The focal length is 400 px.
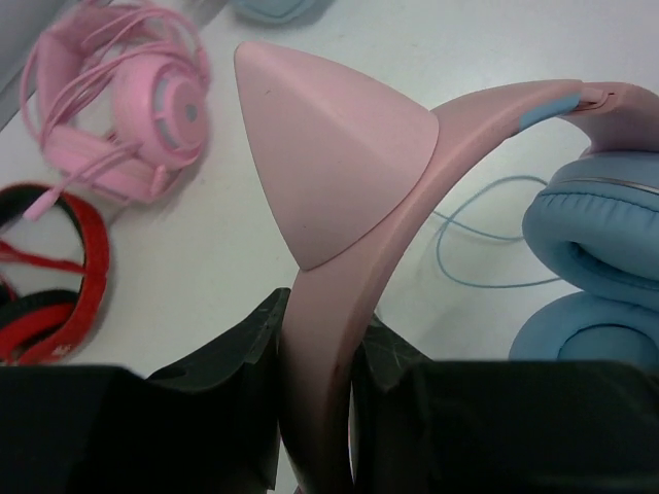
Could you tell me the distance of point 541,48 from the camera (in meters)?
0.39

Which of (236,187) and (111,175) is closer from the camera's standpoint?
(111,175)

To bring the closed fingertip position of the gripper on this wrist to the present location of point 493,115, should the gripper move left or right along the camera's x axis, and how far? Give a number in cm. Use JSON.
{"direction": "right", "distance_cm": 4.0}

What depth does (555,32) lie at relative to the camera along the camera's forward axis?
38.5 cm

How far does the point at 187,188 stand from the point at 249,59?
37.2cm

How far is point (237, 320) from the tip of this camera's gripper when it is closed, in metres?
0.30

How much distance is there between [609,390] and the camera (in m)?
0.03

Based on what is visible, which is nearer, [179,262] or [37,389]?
[37,389]

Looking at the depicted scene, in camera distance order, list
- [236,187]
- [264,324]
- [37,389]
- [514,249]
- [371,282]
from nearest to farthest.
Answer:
[37,389] → [371,282] → [264,324] → [514,249] → [236,187]

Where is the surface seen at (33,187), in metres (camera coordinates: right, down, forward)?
(-0.307, -0.066, 0.408)

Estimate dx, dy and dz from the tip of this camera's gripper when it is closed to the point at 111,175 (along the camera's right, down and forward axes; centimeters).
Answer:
(-18.4, -8.2, 19.3)

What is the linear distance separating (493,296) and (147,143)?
1.148 feet

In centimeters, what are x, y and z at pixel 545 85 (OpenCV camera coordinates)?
(5.0, -3.9, 9.3)

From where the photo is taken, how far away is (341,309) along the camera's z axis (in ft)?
0.27

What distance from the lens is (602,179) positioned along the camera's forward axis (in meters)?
0.13

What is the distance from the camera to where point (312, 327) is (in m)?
0.09

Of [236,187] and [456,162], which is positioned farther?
[236,187]

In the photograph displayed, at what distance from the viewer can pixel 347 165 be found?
8.2 centimetres

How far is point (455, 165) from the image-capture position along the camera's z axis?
0.08 meters

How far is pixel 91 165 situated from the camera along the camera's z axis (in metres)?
0.32

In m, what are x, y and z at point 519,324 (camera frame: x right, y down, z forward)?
(0.185, 0.072, 0.395)

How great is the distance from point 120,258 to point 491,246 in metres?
0.39

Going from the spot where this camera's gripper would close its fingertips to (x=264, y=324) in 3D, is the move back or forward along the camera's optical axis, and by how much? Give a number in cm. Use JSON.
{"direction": "back", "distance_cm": 4.5}

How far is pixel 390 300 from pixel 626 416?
1.251 ft

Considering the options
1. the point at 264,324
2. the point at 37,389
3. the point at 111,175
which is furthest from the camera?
the point at 111,175

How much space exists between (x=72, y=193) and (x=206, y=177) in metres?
0.16
